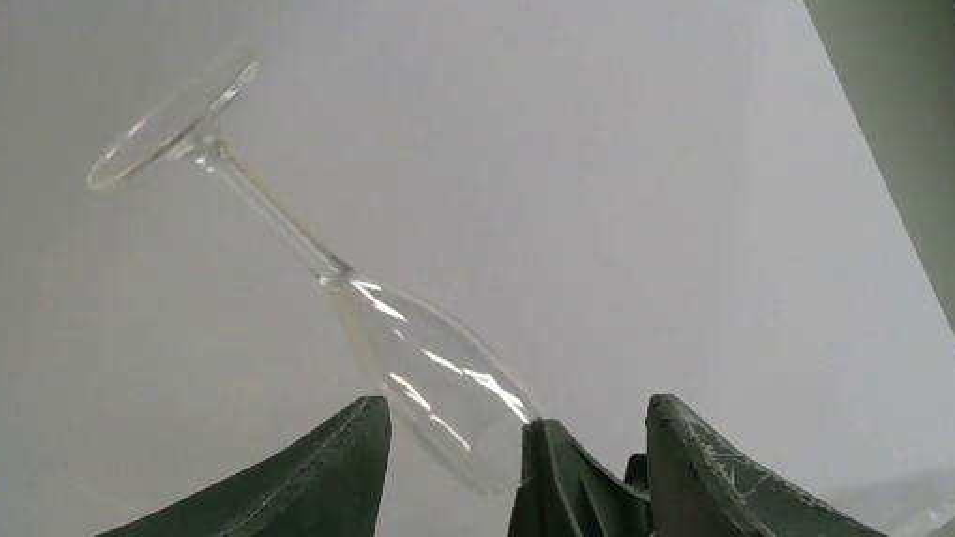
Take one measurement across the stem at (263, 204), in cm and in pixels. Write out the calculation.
Physical span ≈ 18.5 cm
Edge pixels: (198, 144), (348, 281)
Span in the image = √((348 − 198)² + (281 − 144)²) = 203 px
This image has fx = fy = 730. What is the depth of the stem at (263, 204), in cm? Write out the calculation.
Depth = focal length × physical span ÷ span in the image = 730 × 18.5 ÷ 203 = 66.5 cm
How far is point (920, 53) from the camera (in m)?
2.05
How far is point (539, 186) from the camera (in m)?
0.69
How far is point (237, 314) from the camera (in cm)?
67.4
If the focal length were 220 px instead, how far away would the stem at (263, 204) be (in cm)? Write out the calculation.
Depth = focal length × physical span ÷ span in the image = 220 × 18.5 ÷ 203 = 20.0 cm
